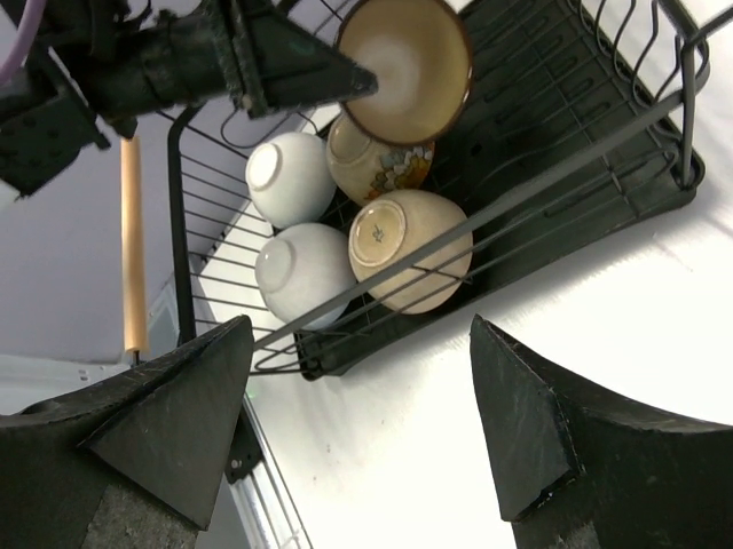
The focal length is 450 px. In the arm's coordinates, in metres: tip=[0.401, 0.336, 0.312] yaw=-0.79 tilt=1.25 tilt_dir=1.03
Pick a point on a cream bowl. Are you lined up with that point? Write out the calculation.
Cream bowl: pixel (403, 220)
Where the gripper would land if it went straight down: (585, 376)
Offset right in the picture ≈ -0.095 m
Offset up in the picture ≈ 0.123 m
Picture right, in the arm's axes = (cos(yaw), sin(yaw)) = (cos(-0.79), sin(-0.79)) = (0.704, -0.710)
Picture up, in the arm's axes = (-sin(yaw), cos(yaw)) = (0.710, 0.704)
Move = offset right × picture right + offset up × picture up = -0.095 × (0.704, -0.710) + 0.123 × (0.710, 0.704) = (0.020, 0.154) m
Target = tip + move = (0.401, 0.336) + (0.020, 0.154) = (0.421, 0.490) m
Length of the move = √(0.020² + 0.154²) = 0.155 m
Lined up (within 0.02 m)? 0.155 ≥ 0.02, so no
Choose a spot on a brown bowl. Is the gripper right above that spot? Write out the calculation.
Brown bowl: pixel (410, 42)
Where the gripper would land if it went straight down: (585, 376)
Offset right in the picture ≈ -0.052 m
Offset up in the picture ≈ 0.239 m
Picture right, in the arm's axes = (cos(yaw), sin(yaw)) = (cos(-0.79), sin(-0.79)) = (0.704, -0.710)
Picture up, in the arm's axes = (-sin(yaw), cos(yaw)) = (0.710, 0.704)
Move = offset right × picture right + offset up × picture up = -0.052 × (0.704, -0.710) + 0.239 × (0.710, 0.704) = (0.133, 0.205) m
Target = tip + move = (0.401, 0.336) + (0.133, 0.205) = (0.534, 0.541) m
Length of the move = √(0.133² + 0.205²) = 0.244 m
Lined up (within 0.02 m)? 0.244 ≥ 0.02, so no
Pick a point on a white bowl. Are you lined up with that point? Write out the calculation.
White bowl: pixel (289, 177)
Where the gripper would land if it went straight down: (585, 376)
Offset right in the picture ≈ -0.247 m
Offset up in the picture ≈ 0.214 m
Picture right, in the arm's axes = (cos(yaw), sin(yaw)) = (cos(-0.79), sin(-0.79)) = (0.704, -0.710)
Picture up, in the arm's axes = (-sin(yaw), cos(yaw)) = (0.710, 0.704)
Move = offset right × picture right + offset up × picture up = -0.247 × (0.704, -0.710) + 0.214 × (0.710, 0.704) = (-0.022, 0.326) m
Target = tip + move = (0.401, 0.336) + (-0.022, 0.326) = (0.379, 0.662) m
Length of the move = √((-0.022)² + 0.326²) = 0.327 m
Lined up (within 0.02 m)? 0.327 ≥ 0.02, so no
